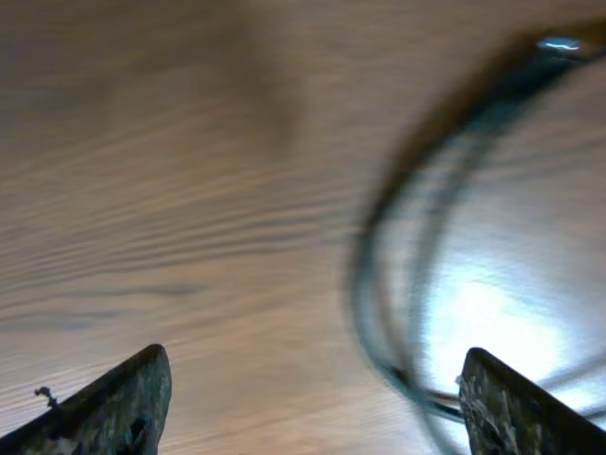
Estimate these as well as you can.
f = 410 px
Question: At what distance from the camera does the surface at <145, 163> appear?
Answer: About 0.164 metres

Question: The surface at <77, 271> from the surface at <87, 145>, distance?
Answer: About 0.054 metres

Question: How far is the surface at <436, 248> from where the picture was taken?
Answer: About 0.171 metres

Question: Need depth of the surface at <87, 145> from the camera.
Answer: About 0.162 metres

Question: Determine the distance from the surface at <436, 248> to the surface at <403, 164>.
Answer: About 0.039 metres

